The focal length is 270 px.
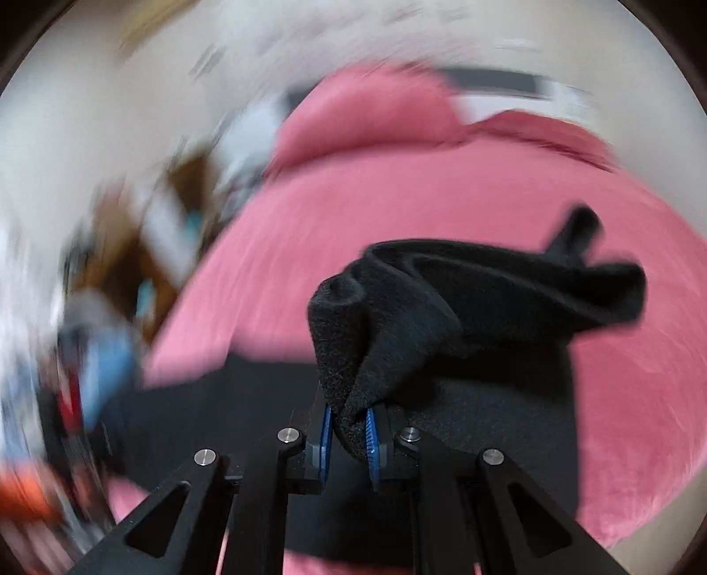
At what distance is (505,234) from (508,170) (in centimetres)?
37.5

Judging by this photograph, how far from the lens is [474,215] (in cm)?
45.1

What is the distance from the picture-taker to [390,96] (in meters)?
0.782

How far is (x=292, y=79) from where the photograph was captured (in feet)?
4.067

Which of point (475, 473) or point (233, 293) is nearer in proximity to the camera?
point (475, 473)

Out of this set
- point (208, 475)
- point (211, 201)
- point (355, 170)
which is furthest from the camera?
point (211, 201)

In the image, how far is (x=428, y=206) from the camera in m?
0.506

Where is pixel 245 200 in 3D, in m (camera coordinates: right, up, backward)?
(-0.646, 0.698, -1.558)

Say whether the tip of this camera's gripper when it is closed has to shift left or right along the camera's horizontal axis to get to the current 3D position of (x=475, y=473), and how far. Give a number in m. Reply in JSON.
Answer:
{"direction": "right", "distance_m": 0.035}

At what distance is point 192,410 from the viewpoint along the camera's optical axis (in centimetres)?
27.7

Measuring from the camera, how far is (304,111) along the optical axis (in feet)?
2.802

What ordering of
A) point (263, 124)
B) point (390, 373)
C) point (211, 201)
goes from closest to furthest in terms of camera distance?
point (390, 373)
point (263, 124)
point (211, 201)

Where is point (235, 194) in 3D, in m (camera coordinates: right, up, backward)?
(-0.741, 0.765, -1.601)

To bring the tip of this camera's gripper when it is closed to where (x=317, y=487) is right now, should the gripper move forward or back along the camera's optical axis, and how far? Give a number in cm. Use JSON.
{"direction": "back", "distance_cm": 6.4}

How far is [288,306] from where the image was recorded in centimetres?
39.0

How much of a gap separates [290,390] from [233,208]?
1.595 meters

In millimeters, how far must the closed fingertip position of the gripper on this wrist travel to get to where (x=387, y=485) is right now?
67

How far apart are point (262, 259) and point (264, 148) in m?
1.473

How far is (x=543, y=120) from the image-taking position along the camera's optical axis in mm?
745

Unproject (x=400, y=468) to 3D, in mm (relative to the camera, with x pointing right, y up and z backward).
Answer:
(15, -45, -67)

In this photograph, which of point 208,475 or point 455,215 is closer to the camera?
point 208,475

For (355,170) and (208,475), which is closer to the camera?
(208,475)

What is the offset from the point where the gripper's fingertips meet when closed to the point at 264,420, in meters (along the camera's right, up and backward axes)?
(-0.085, -0.076, -0.126)

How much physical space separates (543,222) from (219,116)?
2056 millimetres

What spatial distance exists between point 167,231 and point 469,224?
154.9 centimetres

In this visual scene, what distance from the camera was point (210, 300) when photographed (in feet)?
1.531

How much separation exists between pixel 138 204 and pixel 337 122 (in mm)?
1115
